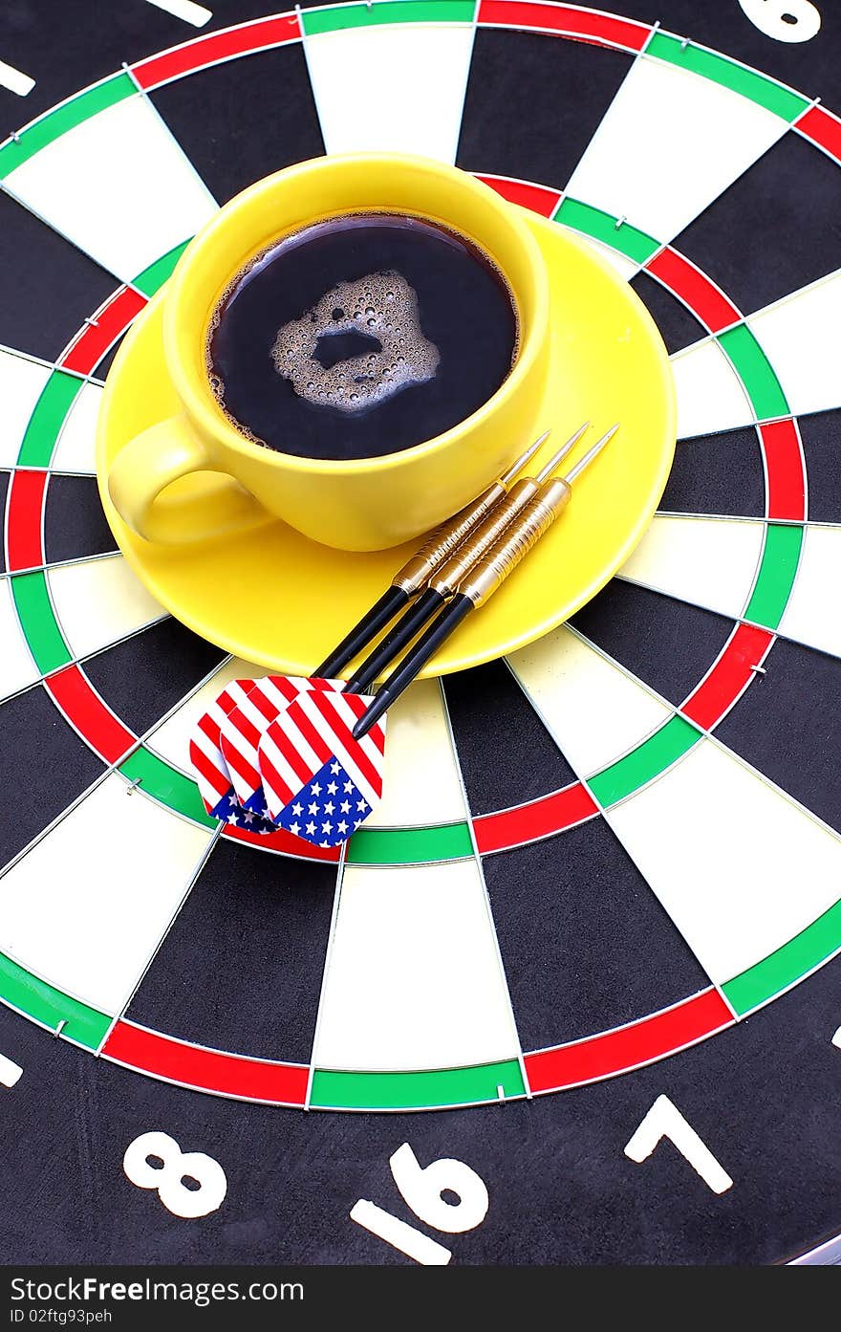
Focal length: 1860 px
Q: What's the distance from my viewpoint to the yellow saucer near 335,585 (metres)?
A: 0.492 metres
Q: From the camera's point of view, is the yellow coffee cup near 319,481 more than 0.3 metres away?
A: Yes
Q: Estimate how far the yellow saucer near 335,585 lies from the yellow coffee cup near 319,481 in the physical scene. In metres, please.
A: 0.049 metres
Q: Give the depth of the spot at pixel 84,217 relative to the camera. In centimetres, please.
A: 58.4 centimetres
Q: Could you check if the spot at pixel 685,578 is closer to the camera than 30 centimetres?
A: No
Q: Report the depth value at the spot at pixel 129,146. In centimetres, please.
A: 59.4 centimetres
